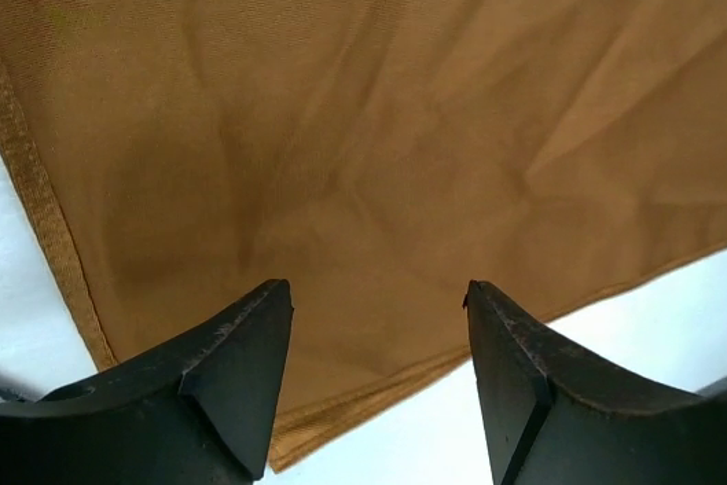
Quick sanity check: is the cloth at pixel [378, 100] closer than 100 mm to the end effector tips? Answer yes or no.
Yes.
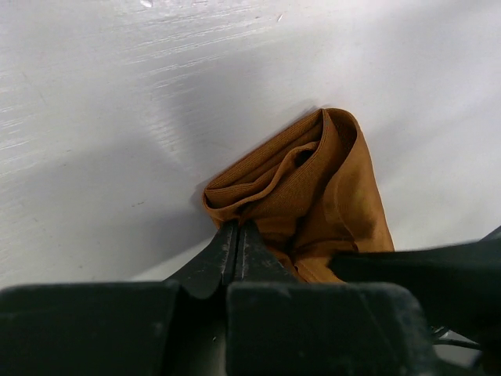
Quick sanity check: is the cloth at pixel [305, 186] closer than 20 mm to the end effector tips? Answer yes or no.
No.
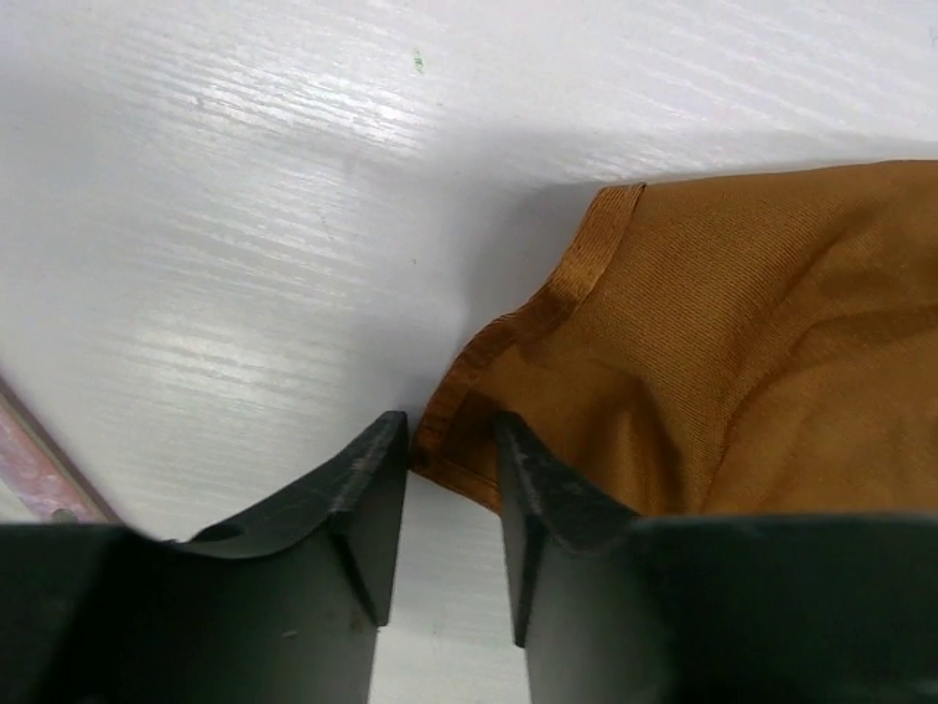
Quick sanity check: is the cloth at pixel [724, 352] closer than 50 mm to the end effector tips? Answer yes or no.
No.
